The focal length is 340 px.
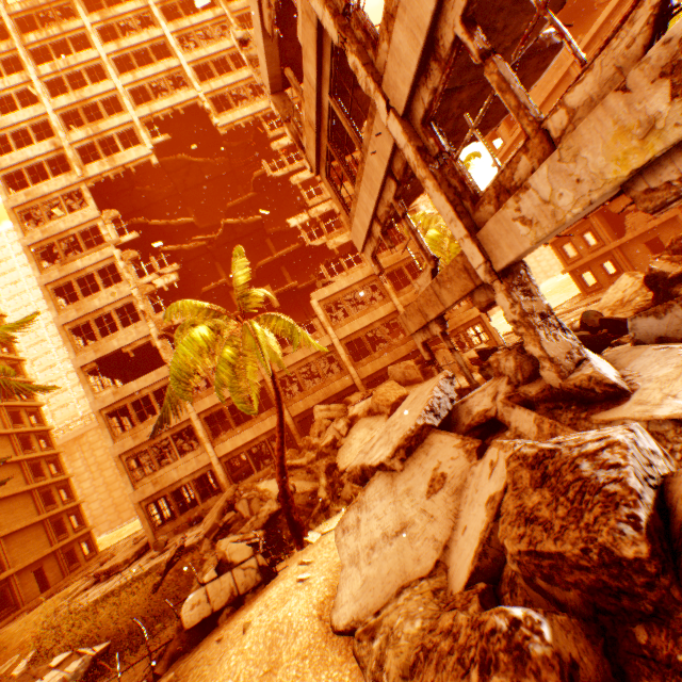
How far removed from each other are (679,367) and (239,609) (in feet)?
28.5

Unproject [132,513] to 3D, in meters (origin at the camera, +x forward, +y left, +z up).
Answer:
(60.12, 36.73, -30.34)

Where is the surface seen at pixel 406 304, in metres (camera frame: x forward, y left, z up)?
(23.52, -4.52, 2.54)

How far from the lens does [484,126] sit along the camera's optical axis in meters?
7.82

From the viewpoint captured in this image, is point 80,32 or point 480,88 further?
point 80,32

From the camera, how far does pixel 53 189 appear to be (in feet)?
75.9

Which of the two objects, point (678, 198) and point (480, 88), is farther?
point (480, 88)

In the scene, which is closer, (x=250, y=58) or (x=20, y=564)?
(x=250, y=58)

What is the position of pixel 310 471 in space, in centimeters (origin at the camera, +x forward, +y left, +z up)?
(1480, 132, -567)

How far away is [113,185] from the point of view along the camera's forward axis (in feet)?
83.4

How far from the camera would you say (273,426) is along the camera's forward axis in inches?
842

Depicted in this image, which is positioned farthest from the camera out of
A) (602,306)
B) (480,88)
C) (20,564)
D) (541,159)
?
(20,564)

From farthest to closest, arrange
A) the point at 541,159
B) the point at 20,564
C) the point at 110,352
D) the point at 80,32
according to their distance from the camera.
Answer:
the point at 20,564 > the point at 80,32 > the point at 110,352 > the point at 541,159

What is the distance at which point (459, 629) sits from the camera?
2328 mm

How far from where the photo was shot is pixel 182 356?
9188 mm

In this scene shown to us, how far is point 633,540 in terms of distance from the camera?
1982 millimetres

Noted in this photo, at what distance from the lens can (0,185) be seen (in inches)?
902

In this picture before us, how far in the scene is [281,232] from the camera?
31594 millimetres

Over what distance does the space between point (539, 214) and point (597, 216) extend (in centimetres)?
3030

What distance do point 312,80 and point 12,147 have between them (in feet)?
100

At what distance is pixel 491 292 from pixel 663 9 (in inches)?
146

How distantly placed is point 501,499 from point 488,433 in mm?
3250

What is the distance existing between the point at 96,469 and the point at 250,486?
62454 millimetres
